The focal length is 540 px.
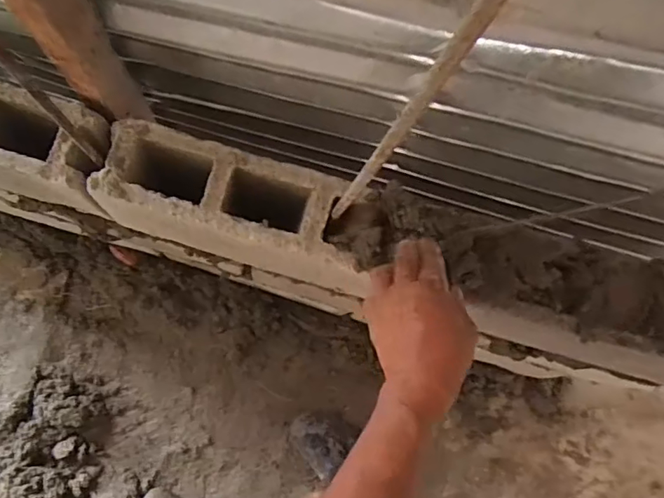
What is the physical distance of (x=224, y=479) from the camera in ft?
3.716

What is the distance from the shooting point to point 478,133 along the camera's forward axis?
2.142 ft

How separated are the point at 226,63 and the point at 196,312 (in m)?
0.736

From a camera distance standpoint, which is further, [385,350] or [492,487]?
[492,487]

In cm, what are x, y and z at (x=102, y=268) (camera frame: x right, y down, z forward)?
(-52.7, 4.3, 115.0)

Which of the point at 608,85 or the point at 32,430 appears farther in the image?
the point at 32,430

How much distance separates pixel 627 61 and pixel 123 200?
464mm

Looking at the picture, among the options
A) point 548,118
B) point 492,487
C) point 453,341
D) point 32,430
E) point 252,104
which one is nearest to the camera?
point 453,341

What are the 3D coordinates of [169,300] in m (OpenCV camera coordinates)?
(-0.371, 0.117, 1.166)

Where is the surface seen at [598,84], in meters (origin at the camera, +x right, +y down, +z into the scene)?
(0.205, -0.130, 0.497)

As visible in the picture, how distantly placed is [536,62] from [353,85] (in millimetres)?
164

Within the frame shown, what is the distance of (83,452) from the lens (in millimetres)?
1070

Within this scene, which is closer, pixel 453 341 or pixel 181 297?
pixel 453 341

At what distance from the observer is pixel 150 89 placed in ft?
2.300

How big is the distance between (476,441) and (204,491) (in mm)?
599

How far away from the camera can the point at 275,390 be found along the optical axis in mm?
1157

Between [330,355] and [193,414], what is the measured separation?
33.3cm

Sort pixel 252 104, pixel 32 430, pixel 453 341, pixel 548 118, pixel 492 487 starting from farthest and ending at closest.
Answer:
pixel 492 487, pixel 32 430, pixel 252 104, pixel 548 118, pixel 453 341

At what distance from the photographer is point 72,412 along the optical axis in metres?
1.070

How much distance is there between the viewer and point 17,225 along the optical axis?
3.665 ft

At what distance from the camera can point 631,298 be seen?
62.0 centimetres

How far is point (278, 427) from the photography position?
1.152m

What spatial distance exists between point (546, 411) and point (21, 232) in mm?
1227
